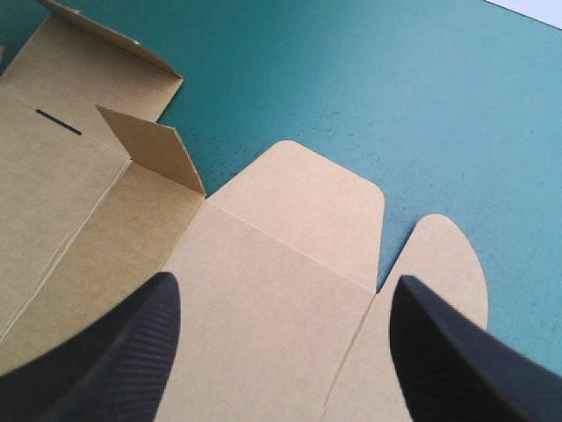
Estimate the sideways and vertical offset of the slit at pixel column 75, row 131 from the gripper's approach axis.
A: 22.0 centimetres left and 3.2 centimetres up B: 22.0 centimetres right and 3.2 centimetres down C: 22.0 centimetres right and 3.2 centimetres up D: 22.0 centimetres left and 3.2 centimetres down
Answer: D
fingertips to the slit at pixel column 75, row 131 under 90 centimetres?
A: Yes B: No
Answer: A
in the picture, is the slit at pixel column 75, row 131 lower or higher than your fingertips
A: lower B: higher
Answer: B
